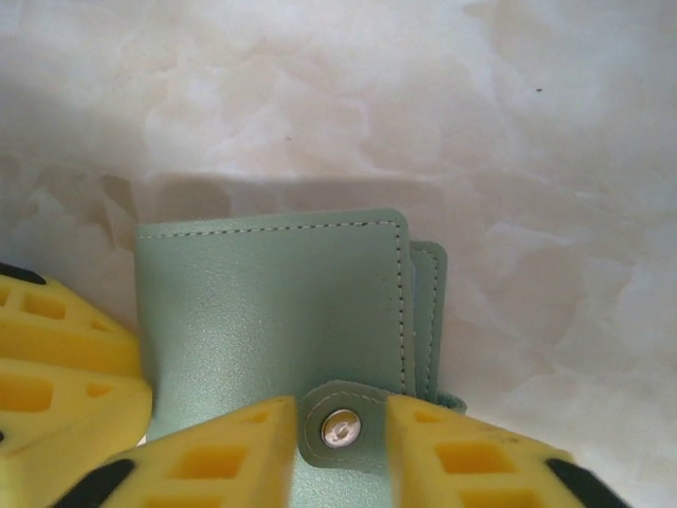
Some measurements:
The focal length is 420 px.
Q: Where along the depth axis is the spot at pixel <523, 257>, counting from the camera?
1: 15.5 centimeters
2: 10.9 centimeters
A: 2
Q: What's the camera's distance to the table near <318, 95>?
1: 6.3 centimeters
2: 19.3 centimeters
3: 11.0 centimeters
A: 3
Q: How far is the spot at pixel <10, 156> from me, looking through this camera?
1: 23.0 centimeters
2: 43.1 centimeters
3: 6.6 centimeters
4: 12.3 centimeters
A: 4
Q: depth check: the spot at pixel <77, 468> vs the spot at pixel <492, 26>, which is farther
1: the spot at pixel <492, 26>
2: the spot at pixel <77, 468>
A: 1
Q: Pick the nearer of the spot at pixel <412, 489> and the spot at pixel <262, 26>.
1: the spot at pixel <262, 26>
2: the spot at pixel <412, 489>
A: 2
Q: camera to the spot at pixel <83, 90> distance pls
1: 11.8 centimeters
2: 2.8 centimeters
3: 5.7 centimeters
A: 1
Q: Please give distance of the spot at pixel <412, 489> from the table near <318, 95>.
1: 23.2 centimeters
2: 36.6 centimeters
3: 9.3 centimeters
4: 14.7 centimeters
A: 3
